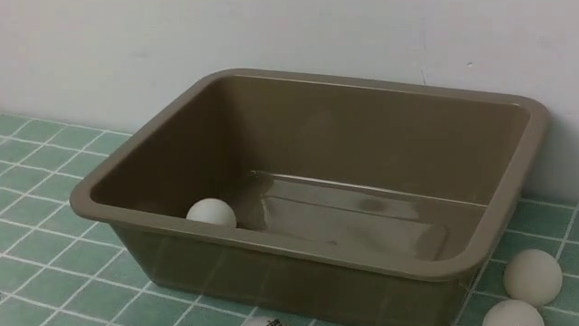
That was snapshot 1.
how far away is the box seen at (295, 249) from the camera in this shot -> 510 mm
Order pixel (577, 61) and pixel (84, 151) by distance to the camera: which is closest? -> pixel (577, 61)
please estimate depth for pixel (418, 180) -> 689 mm
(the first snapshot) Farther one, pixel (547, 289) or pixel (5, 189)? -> pixel (5, 189)
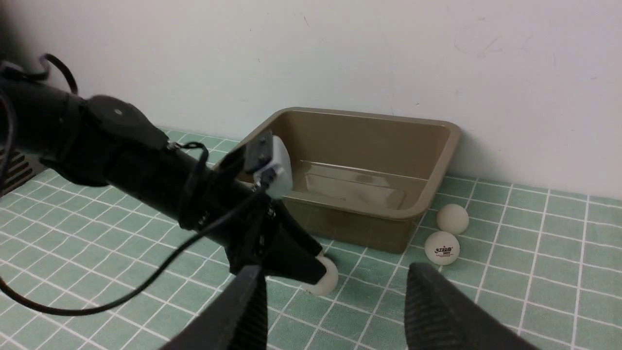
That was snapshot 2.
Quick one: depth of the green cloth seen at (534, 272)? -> 499 mm
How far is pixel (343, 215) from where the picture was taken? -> 529 mm
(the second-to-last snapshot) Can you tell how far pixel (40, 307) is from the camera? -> 650 mm
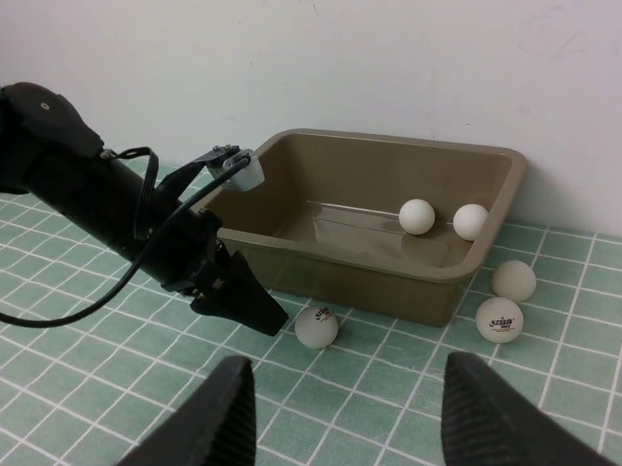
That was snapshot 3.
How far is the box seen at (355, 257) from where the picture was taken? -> 515 mm
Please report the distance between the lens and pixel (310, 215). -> 743 mm
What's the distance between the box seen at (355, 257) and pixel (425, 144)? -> 200 mm
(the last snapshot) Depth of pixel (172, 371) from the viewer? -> 560 mm
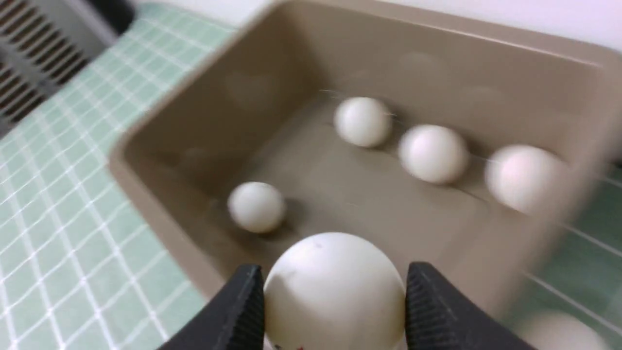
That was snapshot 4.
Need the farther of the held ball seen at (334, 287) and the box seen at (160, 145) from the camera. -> the box
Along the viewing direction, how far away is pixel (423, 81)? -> 314 mm
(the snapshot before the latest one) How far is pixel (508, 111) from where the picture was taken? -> 600 mm
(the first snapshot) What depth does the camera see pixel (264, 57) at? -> 737 mm
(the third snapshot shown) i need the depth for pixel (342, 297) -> 581 mm
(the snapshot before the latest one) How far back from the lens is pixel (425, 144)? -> 650 mm
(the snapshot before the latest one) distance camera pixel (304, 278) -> 582 mm
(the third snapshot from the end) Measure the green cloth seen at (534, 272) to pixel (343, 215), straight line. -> 224 mm
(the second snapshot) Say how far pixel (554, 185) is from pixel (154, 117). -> 777 mm
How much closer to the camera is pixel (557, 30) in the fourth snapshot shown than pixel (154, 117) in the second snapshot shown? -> 721 mm
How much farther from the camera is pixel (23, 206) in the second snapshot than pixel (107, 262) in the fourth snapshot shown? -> 390 mm
